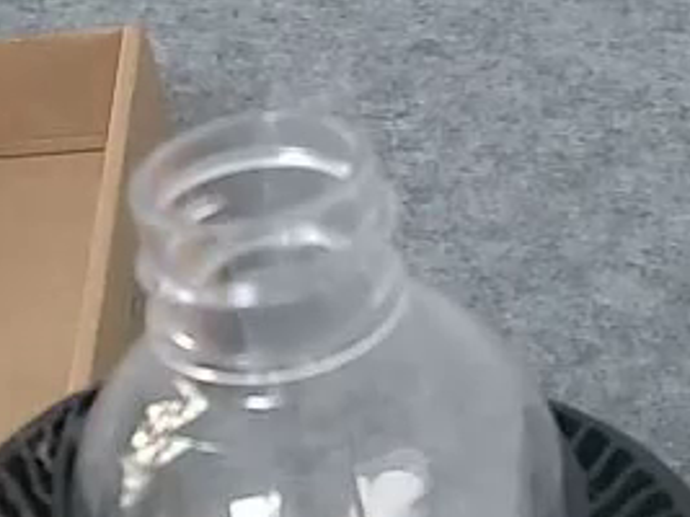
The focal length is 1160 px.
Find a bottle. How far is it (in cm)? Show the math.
Location: (319, 466)
Opposite edges: (78, 458), (559, 458)
Apparent span = 559 - 78 = 481 px
True span ~ 4.6 cm
Depth = focal length * true span / apparent span = 1160 * 4.6 / 481 = 11.1 cm
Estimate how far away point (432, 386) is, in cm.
10.5
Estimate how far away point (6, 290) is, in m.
0.343
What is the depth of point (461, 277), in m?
0.336
